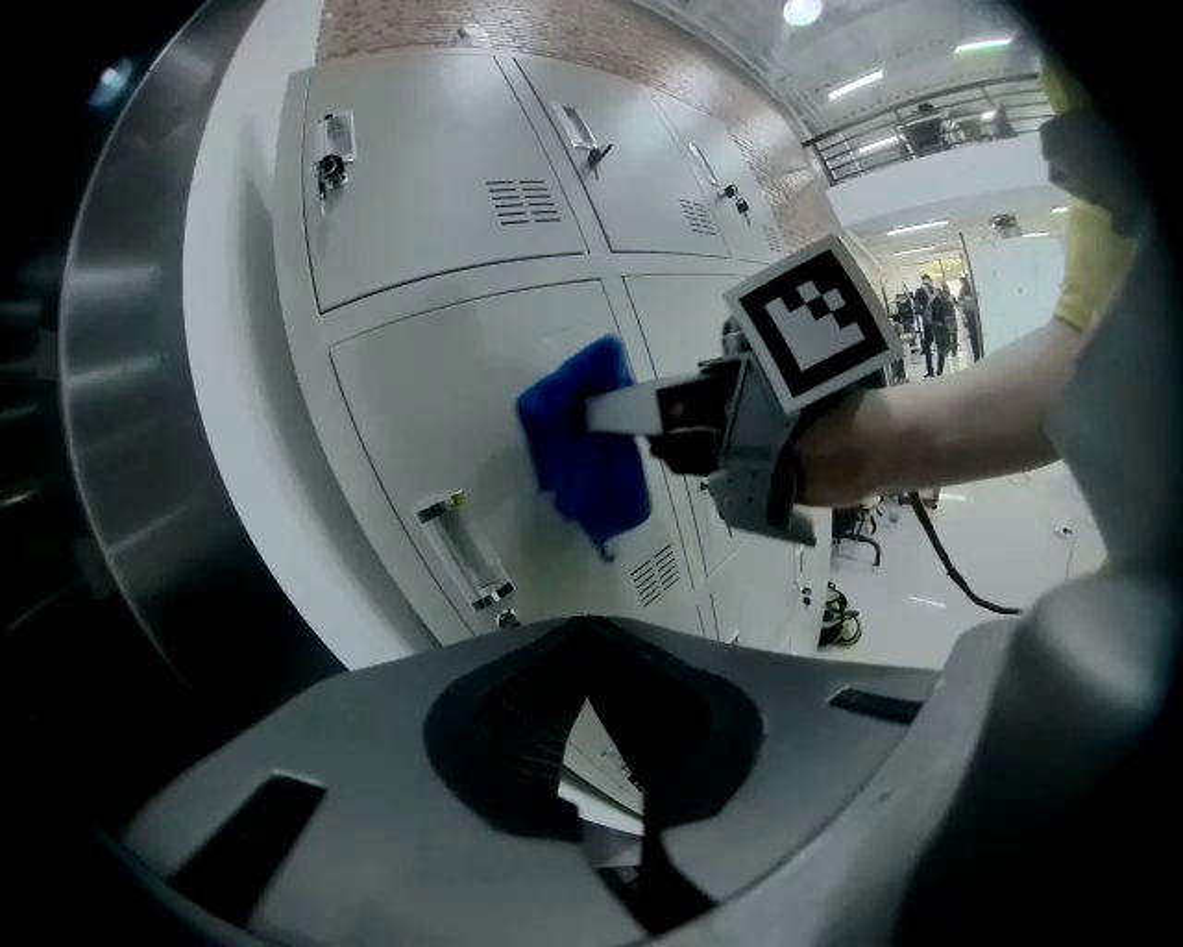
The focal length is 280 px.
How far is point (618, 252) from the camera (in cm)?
26.6
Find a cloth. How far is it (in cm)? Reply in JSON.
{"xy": [583, 459], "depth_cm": 20.4}
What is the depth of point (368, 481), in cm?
18.0
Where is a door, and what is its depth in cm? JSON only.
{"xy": [435, 398], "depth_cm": 20.0}
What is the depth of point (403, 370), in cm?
18.7
